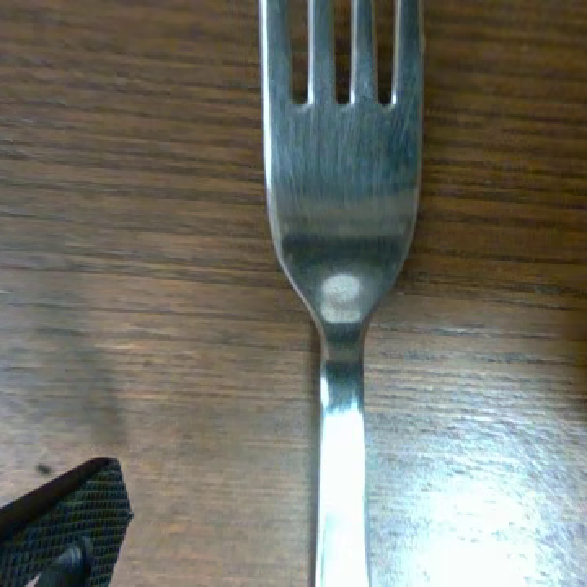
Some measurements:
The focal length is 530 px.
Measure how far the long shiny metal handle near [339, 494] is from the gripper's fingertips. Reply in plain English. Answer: My estimate: 1.7cm.
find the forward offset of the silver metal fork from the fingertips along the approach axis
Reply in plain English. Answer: Roughly 1.5cm.
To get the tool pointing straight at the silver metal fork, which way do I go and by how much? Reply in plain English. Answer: 0.5cm left and 5.7cm up, then it's aligned.
